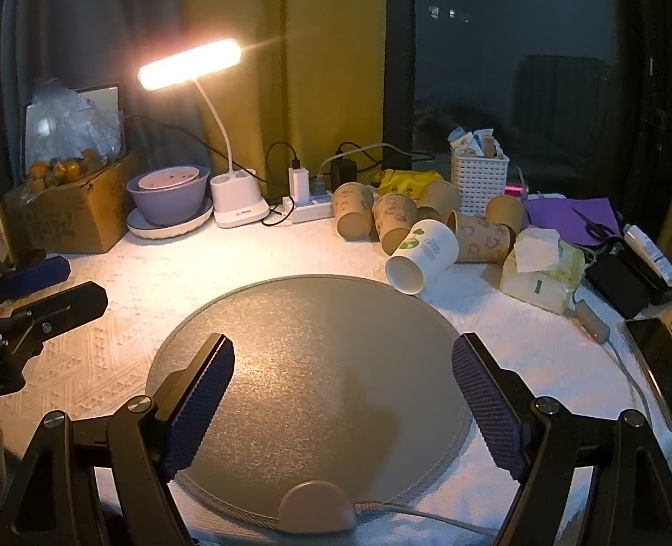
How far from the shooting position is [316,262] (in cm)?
47.2

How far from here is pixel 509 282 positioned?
0.37 m

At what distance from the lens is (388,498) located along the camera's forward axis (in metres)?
0.19

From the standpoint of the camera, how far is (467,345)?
0.11 metres

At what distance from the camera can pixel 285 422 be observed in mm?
252

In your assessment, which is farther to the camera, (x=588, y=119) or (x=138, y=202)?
(x=588, y=119)

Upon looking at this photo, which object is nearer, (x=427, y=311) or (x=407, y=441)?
(x=407, y=441)

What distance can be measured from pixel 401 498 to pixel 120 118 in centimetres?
74.9

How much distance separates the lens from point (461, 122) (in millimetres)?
657

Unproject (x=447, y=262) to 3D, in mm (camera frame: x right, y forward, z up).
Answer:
(136, 392, 11)

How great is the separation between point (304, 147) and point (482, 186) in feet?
1.10

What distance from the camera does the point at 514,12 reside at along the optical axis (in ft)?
1.71

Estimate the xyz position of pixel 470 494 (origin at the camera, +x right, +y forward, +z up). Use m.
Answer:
(0.095, 0.188, -0.163)

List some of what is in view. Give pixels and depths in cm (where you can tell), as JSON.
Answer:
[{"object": "tissue pack", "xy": [540, 276], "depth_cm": 33.2}, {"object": "plate", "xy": [171, 231], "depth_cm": 51.8}, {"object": "phone", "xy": [670, 374]}, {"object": "lit desk lamp", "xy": [234, 211], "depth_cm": 59.6}, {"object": "white basket", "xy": [478, 184], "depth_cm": 53.8}, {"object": "round grey mat", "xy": [315, 379], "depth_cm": 29.2}]

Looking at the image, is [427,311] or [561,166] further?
[561,166]

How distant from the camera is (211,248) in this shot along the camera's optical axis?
508 millimetres

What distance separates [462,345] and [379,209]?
0.40 metres

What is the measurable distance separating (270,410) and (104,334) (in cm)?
23.6
